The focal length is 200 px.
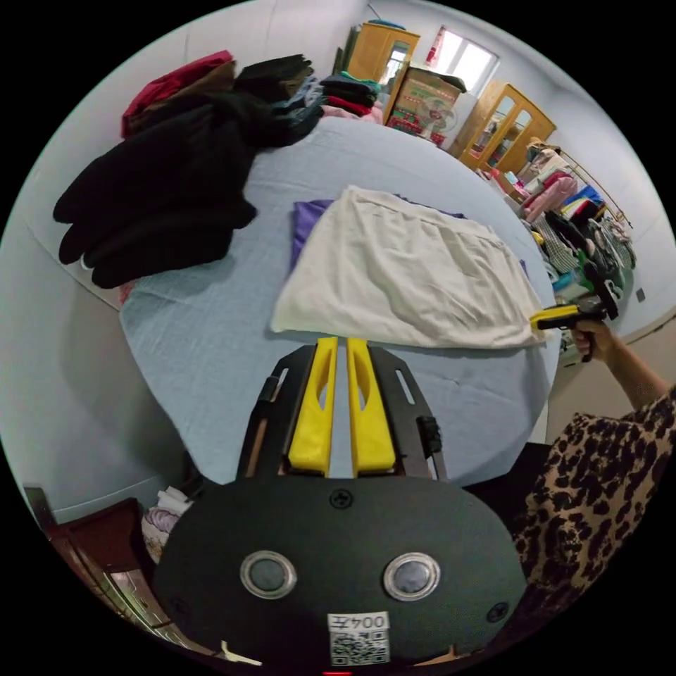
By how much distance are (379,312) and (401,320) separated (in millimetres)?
31

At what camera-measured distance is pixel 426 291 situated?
0.26 meters

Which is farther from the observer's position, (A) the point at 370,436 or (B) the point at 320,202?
(B) the point at 320,202

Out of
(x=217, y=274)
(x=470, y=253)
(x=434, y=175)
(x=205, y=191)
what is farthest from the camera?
(x=434, y=175)

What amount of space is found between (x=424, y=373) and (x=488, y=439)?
0.536ft

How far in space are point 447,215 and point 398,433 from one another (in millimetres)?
488

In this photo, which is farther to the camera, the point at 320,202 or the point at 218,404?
the point at 320,202

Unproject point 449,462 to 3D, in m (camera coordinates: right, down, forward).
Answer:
(0.148, 0.162, 0.218)

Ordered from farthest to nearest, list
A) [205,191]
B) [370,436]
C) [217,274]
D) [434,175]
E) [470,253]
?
[434,175] → [470,253] → [217,274] → [205,191] → [370,436]

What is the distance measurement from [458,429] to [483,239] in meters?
0.41

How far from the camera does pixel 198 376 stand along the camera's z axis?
0.633 feet

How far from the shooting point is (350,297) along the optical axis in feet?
0.79

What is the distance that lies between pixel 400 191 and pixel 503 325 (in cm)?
35.8

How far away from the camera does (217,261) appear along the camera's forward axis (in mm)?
236

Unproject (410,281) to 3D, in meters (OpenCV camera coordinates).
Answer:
(0.097, -0.088, 0.258)

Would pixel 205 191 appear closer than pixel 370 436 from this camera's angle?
No

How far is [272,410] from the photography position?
7.6 cm

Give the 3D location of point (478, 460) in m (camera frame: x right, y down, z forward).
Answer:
(0.208, 0.175, 0.226)

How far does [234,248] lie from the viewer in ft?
0.81

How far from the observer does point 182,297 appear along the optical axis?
21.3cm

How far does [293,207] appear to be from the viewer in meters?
0.29

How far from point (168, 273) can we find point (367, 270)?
29.6 centimetres

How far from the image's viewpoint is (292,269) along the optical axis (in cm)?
25.2
